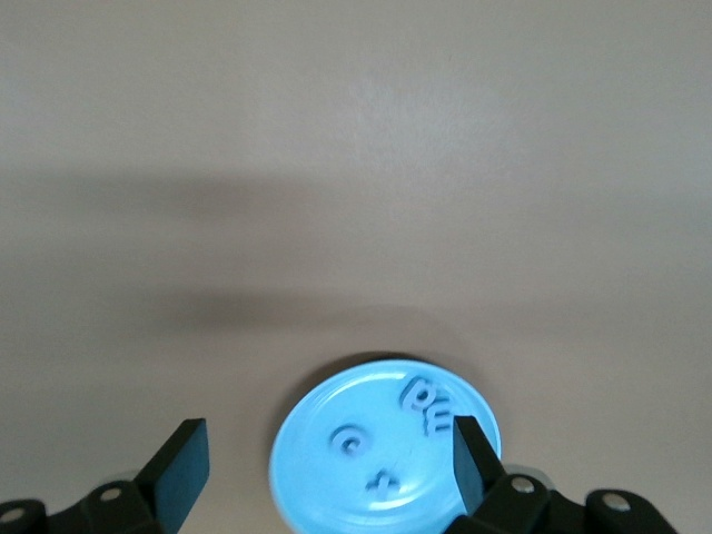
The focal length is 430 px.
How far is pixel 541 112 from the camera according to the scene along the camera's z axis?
329 millimetres

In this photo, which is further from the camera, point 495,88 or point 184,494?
point 495,88

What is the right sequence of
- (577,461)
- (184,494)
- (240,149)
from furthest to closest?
(577,461)
(240,149)
(184,494)

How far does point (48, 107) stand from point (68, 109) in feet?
0.042

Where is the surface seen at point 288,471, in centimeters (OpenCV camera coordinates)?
(-6.0, 17.3, 36.5)

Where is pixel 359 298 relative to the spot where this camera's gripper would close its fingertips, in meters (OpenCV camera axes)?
(0.012, -0.035, 0.188)

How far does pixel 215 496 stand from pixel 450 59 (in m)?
0.415

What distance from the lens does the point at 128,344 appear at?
34.3 centimetres

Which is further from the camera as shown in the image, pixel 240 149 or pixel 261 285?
pixel 261 285

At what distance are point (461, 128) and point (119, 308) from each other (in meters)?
0.299

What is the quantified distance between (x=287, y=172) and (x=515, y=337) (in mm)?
237

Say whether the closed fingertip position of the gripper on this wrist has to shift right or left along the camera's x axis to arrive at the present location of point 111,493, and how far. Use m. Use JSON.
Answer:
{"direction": "left", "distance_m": 0.049}

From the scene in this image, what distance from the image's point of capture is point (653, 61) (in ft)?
1.073

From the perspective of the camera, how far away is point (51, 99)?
11.61 inches

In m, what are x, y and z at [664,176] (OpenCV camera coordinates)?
(0.251, -0.076, 0.350)

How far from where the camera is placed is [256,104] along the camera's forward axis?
308 mm

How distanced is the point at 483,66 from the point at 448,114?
0.138 ft

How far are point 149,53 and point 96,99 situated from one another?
0.162ft

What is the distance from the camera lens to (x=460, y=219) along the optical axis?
1.126 feet

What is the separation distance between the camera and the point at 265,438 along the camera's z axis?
0.375 metres

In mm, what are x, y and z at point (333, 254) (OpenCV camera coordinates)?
(-20, -12, 340)

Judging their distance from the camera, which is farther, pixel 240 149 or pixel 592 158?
pixel 592 158

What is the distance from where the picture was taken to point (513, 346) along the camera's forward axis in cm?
37.6

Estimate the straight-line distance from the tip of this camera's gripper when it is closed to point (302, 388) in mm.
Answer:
210

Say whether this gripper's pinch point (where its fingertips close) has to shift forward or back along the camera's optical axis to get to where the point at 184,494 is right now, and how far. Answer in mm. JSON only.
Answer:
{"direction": "back", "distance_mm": 36}

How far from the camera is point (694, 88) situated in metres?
0.335

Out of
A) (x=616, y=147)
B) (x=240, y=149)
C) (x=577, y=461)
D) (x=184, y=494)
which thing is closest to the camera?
(x=184, y=494)
